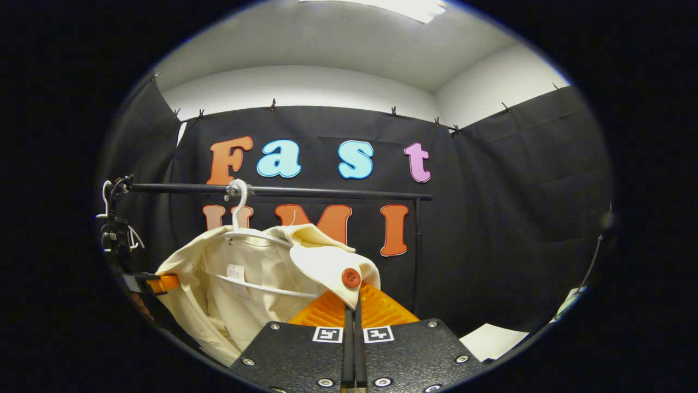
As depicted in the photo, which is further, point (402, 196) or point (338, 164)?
point (338, 164)

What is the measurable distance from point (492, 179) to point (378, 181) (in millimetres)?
771

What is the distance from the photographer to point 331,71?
1168 millimetres

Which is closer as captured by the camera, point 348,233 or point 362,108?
point 348,233

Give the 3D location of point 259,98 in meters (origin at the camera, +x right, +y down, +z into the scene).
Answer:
(-0.673, -0.859, 0.949)

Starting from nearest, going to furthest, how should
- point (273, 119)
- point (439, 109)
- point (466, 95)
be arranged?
point (273, 119), point (466, 95), point (439, 109)

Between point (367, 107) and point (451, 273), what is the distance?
1478mm

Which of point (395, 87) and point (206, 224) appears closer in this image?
point (206, 224)

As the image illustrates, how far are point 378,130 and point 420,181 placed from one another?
1.441ft

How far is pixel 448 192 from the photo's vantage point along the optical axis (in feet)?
3.305

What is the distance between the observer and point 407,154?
0.998m

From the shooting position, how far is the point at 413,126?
1073 millimetres

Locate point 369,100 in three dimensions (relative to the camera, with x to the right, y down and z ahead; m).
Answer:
(0.152, -0.920, 1.186)

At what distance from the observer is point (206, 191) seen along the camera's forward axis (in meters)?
0.230

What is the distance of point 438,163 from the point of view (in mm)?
1039

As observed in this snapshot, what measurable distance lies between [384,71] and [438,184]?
1.436 meters

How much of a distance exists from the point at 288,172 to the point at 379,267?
73.1 cm

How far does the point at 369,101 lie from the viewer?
1183 millimetres

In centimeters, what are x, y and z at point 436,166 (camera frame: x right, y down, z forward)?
(56.7, -25.8, 103.2)

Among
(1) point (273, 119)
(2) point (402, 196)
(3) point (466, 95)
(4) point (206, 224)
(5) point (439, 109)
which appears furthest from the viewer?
(5) point (439, 109)

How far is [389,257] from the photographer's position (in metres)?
0.851

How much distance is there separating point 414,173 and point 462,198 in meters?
0.425

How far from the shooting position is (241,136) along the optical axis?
836mm
